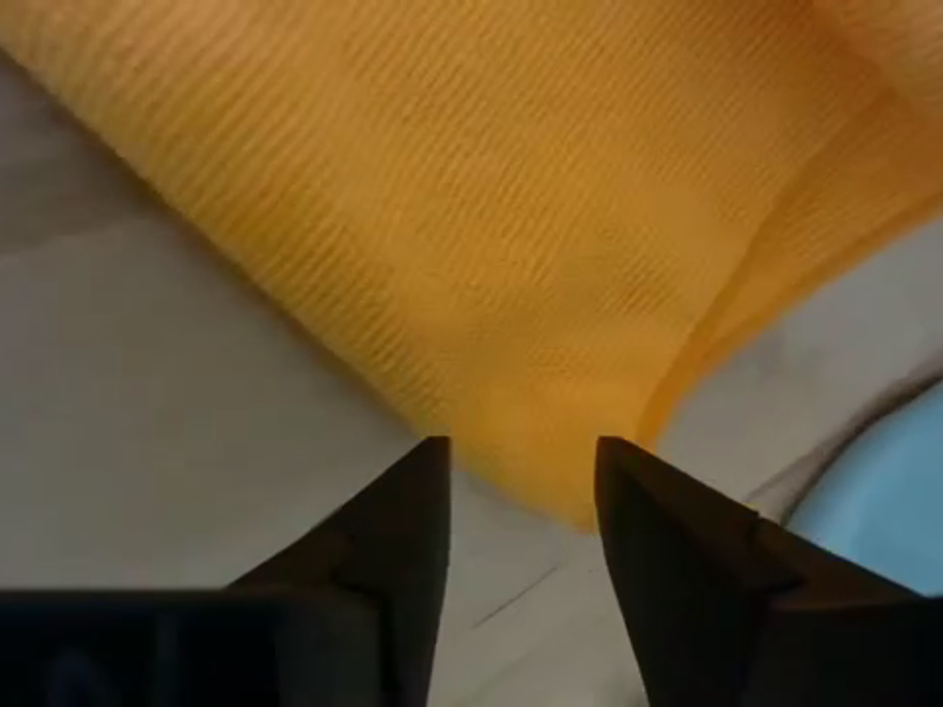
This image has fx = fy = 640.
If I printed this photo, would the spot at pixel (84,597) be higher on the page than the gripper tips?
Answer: Nope.
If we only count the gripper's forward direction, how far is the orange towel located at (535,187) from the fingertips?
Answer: Approximately 22 mm.
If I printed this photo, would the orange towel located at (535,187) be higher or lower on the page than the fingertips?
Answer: Higher.
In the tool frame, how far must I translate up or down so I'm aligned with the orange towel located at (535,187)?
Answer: Up 45 mm.
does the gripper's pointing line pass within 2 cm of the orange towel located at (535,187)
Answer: Nope.
